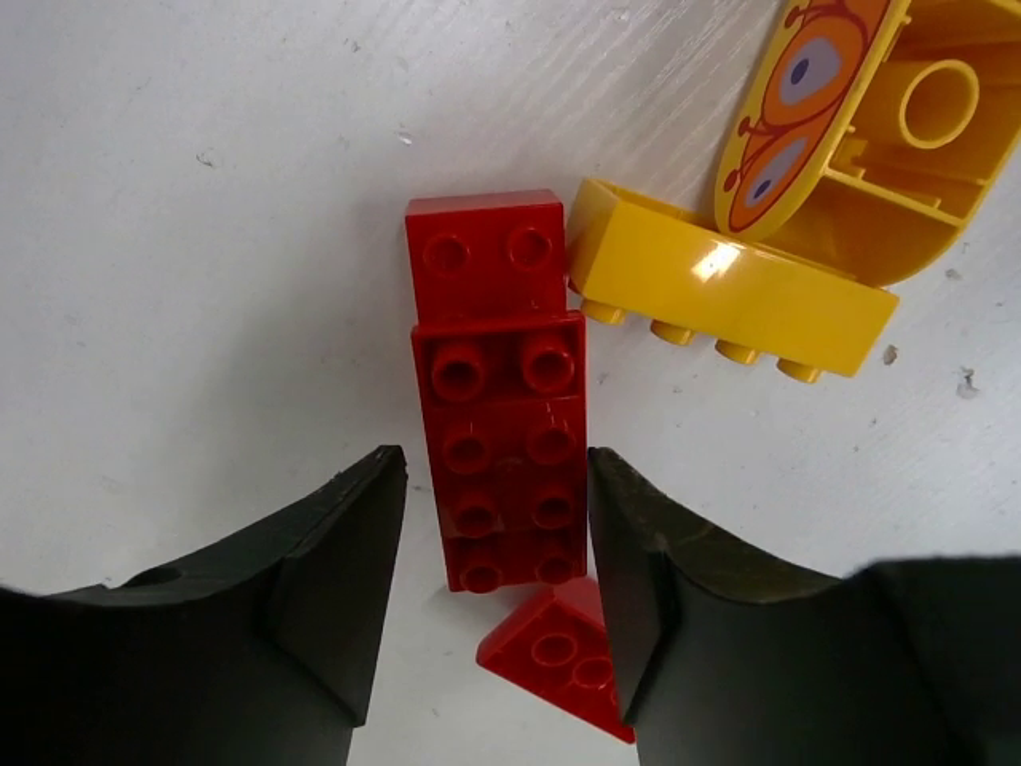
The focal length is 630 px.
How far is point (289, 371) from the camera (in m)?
0.151
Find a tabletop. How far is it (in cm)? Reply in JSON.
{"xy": [193, 240], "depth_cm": 13.6}
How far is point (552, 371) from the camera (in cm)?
12.1
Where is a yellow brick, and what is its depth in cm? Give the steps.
Position in the image: (726, 305)
Edge pixels: (569, 240), (874, 345)
Size in the image = √((874 − 569)² + (345 − 240)²) = 323 px
True size ≈ 6.7 cm
Depth = focal length × true size ÷ size in the image = 630 × 6.7 ÷ 323 = 13.1 cm
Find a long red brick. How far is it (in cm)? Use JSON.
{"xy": [503, 433], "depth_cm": 12.7}
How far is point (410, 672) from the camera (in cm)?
20.1
